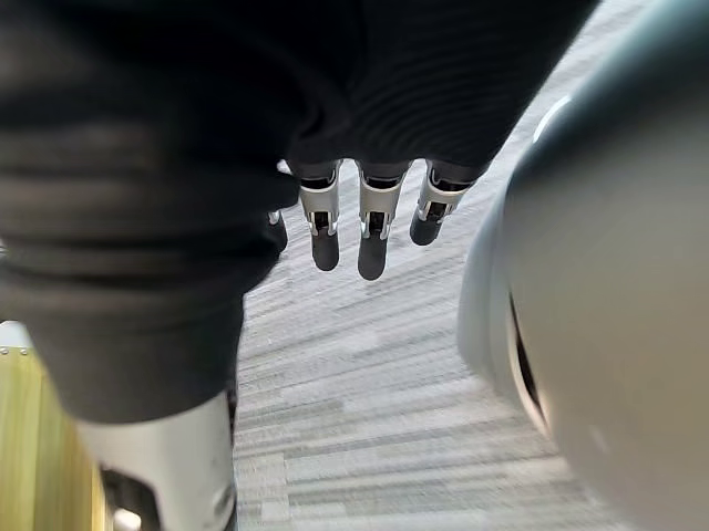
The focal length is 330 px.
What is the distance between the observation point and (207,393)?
62 millimetres

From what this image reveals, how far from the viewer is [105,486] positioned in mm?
62

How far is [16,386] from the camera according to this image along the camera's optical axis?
1.532 feet

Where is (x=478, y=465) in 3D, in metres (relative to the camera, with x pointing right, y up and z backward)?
(0.207, -0.290, -0.523)

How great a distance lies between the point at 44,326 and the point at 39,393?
2.068ft

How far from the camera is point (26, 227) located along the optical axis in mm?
41

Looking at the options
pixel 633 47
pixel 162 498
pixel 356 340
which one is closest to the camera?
pixel 162 498

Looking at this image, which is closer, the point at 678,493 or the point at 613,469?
the point at 678,493

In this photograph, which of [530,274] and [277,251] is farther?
[530,274]

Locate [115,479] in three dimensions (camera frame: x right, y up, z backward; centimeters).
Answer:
(-4.2, -3.6, -6.0)

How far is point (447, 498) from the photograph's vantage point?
535 millimetres

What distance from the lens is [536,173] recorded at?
0.119m

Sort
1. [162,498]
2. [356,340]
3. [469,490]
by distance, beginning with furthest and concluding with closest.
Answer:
1. [356,340]
2. [469,490]
3. [162,498]

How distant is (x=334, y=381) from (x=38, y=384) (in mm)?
474

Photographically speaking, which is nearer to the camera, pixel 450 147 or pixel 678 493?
pixel 450 147

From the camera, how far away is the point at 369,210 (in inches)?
5.44

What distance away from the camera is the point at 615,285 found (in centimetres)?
10.3

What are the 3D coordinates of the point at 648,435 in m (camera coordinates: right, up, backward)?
(0.099, -0.051, -0.107)

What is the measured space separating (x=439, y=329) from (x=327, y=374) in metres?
0.248

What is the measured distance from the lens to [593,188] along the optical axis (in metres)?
0.102

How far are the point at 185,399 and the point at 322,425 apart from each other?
66.9cm

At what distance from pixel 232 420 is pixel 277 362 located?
709 mm

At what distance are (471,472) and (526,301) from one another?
504mm
